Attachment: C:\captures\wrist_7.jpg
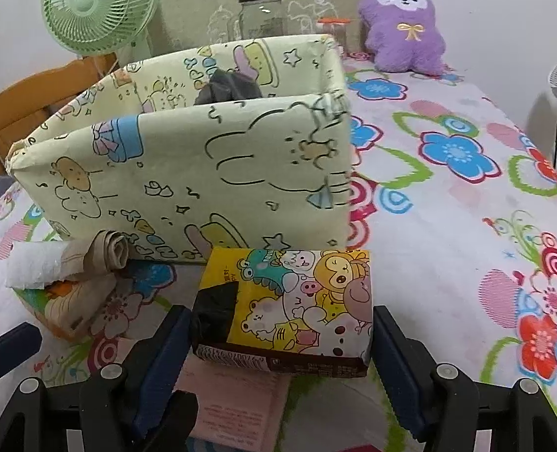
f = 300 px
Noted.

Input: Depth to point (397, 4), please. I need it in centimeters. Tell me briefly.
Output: In camera coordinates, point (397, 4) has a depth of 37.3 centimetres.
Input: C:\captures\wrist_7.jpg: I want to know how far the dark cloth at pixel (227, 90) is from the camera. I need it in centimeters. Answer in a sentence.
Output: The dark cloth at pixel (227, 90) sits 20.0 centimetres from the camera.
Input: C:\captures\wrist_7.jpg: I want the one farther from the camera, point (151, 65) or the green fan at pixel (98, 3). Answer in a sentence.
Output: As for point (151, 65) and the green fan at pixel (98, 3), the farther away is the green fan at pixel (98, 3).
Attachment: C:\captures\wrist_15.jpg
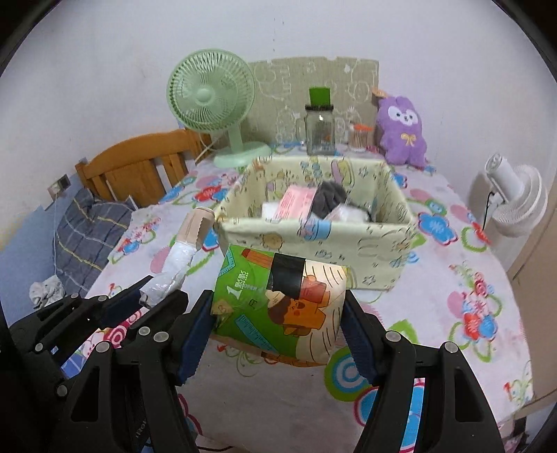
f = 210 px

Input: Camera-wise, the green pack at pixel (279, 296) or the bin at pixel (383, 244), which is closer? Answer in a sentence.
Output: Measured from the camera, the closer of the green pack at pixel (279, 296) and the bin at pixel (383, 244) is the green pack.
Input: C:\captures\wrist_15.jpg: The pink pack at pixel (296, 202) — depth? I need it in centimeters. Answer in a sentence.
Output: Relative to the camera, the pink pack at pixel (296, 202) sits at a depth of 26.9 centimetres.
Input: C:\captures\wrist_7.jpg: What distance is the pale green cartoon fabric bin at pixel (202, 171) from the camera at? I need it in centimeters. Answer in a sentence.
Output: Judging by eye, the pale green cartoon fabric bin at pixel (202, 171) is 12.7 centimetres from the camera.
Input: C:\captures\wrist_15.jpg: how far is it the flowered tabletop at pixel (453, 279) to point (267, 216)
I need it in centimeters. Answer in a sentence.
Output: As the crow flies, the flowered tabletop at pixel (453, 279) to point (267, 216) is 27.2 centimetres.
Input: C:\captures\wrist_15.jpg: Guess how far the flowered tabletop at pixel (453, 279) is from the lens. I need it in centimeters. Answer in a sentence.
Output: The camera is separated from the flowered tabletop at pixel (453, 279) by 21.8 centimetres.
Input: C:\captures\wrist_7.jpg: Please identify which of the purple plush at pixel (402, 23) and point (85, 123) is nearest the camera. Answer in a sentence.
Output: When the purple plush at pixel (402, 23) and point (85, 123) are compared by distance to the camera, the closer is point (85, 123).
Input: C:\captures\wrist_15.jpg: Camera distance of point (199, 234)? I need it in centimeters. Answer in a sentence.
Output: Seen from the camera, point (199, 234) lies at a depth of 15.5 centimetres.
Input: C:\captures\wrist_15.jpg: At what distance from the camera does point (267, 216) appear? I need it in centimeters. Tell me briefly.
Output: The distance between the lens and point (267, 216) is 26.7 centimetres.
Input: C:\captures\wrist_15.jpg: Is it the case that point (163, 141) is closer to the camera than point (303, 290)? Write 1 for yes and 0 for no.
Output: 0
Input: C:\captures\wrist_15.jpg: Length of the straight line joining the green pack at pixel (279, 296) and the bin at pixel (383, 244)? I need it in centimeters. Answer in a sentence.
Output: The direct distance between the green pack at pixel (279, 296) and the bin at pixel (383, 244) works out to 12.3 centimetres.
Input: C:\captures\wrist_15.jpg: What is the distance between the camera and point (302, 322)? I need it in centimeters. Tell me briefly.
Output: The distance between the lens and point (302, 322) is 9.6 centimetres.
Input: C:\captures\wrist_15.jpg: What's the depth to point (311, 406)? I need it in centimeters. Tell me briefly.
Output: Measured from the camera, point (311, 406) is 15.0 centimetres away.
